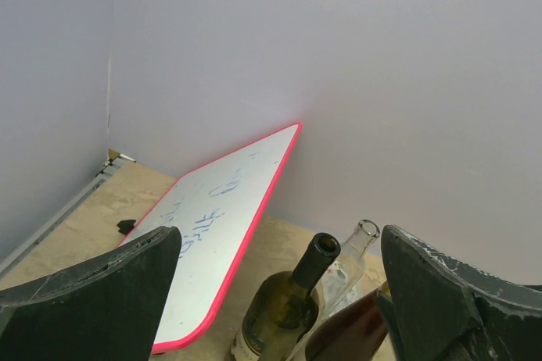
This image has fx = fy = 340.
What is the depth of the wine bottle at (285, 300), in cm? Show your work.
Actual size: about 7.0 cm
Opposite edges: (259, 288), (317, 316)
Apparent size = sqrt((317 - 259)^2 + (316 - 288)^2) = 64 px
Distance from the camera = focal length * actual size / apparent size = 340 * 7.0 / 64 = 37.2 cm
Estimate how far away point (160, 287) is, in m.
0.128
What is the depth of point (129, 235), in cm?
55.1
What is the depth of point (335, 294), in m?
0.455
